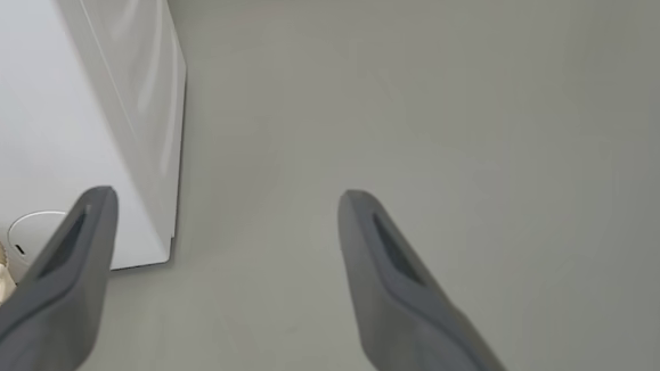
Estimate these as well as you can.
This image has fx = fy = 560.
Operator: Could you tell me how far apart the spot at pixel 386,118 and the spot at pixel 603,254 really are?
Robot: Roughly 288 millimeters.
Operator: Distance between the spot at pixel 524,138 and the spot at pixel 245,84 please
Robot: approx 396 millimeters
Operator: is the spot at pixel 565,46 more distant from the lens than the spot at pixel 388,5
Reply YES or NO.
Robot: NO
Operator: Depth to the spot at pixel 524,138, please.
Robot: About 715 millimeters.
Operator: What's the as-the-crow-flies distance from the spot at pixel 388,5 to the spot at pixel 565,46?
Robot: It comes to 290 millimeters.
